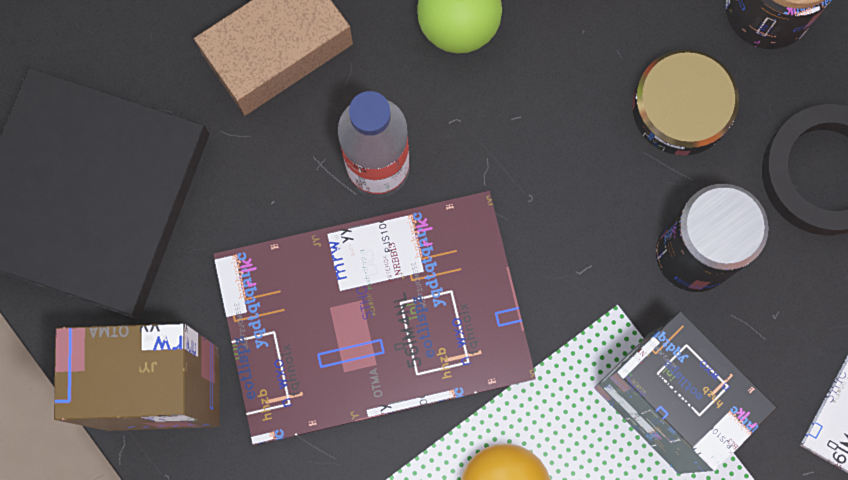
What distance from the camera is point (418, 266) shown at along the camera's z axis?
1115mm

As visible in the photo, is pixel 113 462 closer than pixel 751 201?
No

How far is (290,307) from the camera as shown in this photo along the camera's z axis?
1.109 m

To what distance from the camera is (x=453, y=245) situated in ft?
3.670

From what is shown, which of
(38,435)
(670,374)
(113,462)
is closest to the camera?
(670,374)

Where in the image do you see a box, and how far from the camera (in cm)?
(685, 397), 96.1 cm

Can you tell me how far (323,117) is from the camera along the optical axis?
1151 millimetres

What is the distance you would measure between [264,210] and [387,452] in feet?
0.748

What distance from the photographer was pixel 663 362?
3.170ft

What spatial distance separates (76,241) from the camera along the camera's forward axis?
1.101 m

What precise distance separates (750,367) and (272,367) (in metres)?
0.394

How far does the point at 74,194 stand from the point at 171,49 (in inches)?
6.11

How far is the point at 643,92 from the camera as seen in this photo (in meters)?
1.118

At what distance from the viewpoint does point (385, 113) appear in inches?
38.39

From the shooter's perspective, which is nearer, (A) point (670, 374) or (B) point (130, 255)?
(A) point (670, 374)

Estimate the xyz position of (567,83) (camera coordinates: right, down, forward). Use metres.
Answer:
(0.124, -0.135, 1.156)

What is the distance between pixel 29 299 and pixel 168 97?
20.7 cm

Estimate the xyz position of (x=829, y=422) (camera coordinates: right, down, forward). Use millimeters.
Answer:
(329, 148, 1090)
